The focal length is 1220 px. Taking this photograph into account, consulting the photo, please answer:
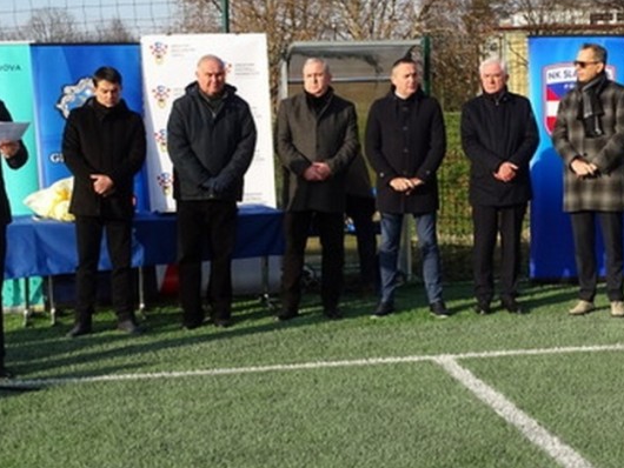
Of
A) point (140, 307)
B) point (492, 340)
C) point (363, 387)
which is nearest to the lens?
point (363, 387)

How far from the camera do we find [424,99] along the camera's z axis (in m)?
8.86

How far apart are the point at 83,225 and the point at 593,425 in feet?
13.8

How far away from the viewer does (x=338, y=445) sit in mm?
5475

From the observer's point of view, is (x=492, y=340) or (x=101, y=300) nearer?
(x=492, y=340)

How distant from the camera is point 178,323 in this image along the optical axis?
29.0 feet

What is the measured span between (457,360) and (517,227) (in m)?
1.89

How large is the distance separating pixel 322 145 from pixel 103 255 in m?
1.75

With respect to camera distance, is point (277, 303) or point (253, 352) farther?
point (277, 303)

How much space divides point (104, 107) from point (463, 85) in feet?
24.6

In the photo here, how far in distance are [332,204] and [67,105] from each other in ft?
7.83

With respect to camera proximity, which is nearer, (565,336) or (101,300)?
(565,336)

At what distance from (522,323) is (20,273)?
3.48 meters

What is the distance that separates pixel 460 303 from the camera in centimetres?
932

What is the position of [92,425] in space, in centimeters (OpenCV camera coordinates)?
(-105, 92, 596)

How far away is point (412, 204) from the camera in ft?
28.8

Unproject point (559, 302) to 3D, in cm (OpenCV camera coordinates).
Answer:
(190, 53, 930)

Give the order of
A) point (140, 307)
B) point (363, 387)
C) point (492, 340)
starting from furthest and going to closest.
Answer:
point (140, 307) > point (492, 340) > point (363, 387)

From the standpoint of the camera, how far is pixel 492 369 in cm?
694

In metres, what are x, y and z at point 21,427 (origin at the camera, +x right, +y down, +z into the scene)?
(-1.39, 0.92, 5.96)

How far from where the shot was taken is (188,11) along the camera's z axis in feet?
37.7

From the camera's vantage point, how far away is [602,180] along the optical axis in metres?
8.73

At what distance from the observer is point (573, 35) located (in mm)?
10286
